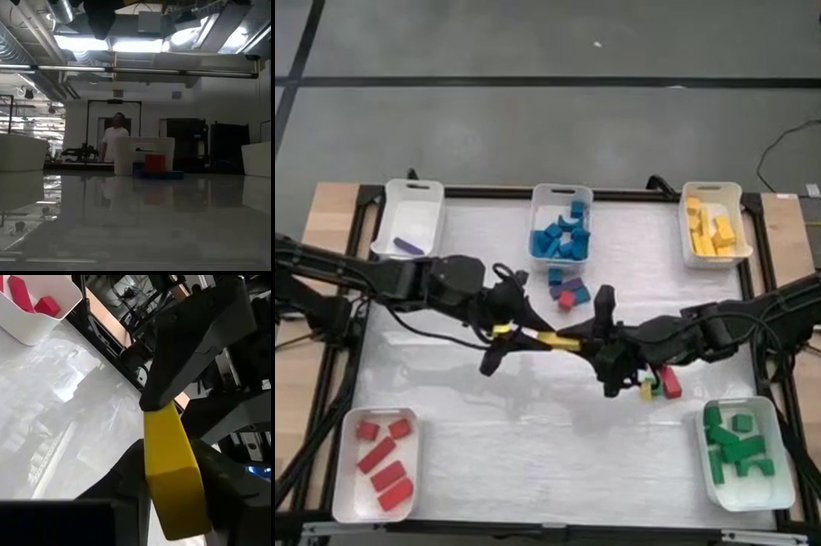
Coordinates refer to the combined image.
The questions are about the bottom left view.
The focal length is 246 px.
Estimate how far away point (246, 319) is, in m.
0.133
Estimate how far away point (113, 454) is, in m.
0.451
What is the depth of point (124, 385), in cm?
58.4
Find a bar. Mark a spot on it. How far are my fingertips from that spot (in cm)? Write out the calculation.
Where the fingertips would meet: pixel (165, 452), depth ≈ 10.9 cm
Bar: pixel (167, 452), depth ≈ 8.3 cm
Ahead = object depth − fingertip depth = 8.3 − 10.9 = -2.6 cm
Right of the fingertips ≈ -0.2 cm
Down from the fingertips ≈ -0.4 cm
Distance = √(ahead² + right² + down²) = √((-2.6)² + (-0.2)² + (-0.4)²) = 2.6 cm
